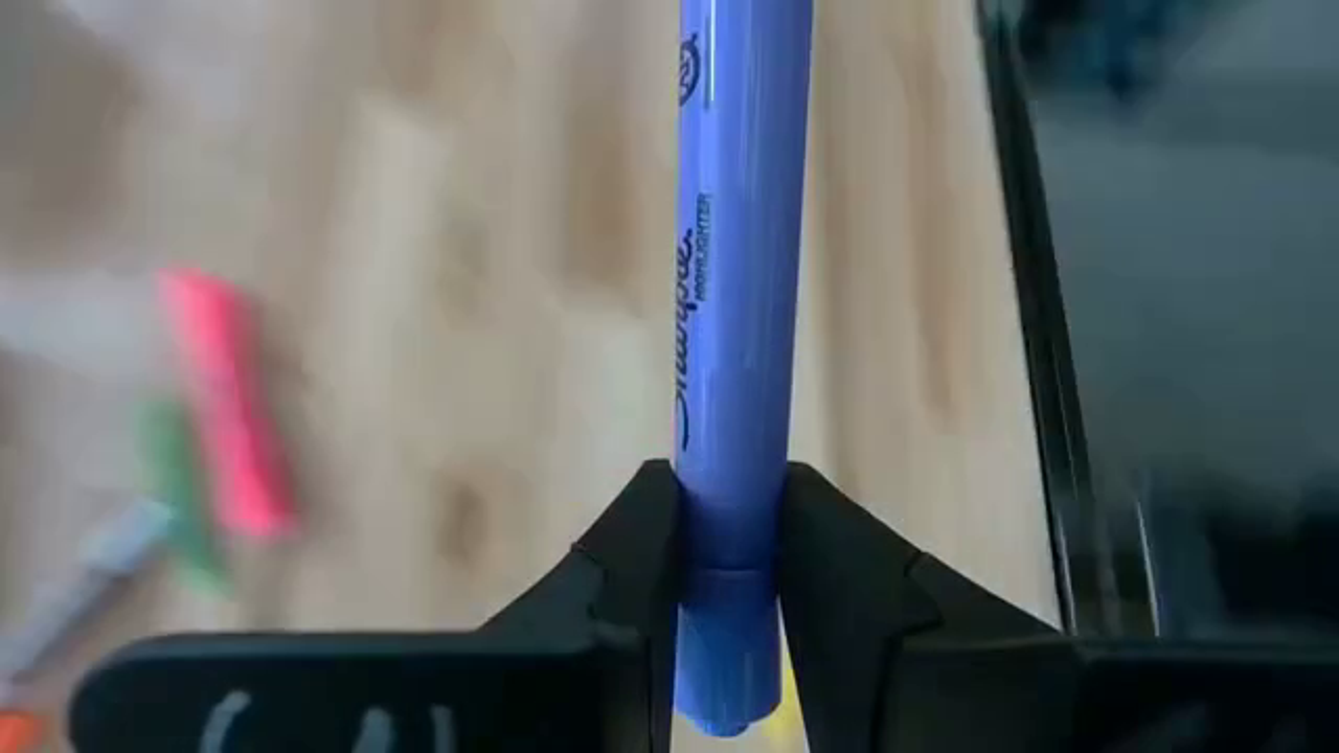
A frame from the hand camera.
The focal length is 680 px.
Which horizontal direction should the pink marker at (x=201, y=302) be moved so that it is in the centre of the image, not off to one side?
right
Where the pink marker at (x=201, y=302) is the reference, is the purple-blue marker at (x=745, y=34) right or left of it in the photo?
right
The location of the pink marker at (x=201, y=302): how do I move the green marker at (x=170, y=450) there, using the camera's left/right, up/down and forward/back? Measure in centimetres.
0.1 right; 6.4 up; 1.8 forward
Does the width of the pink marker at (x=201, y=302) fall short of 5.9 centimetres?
yes
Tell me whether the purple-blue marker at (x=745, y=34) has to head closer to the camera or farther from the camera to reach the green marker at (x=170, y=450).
farther
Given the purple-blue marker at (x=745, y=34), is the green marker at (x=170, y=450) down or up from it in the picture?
down
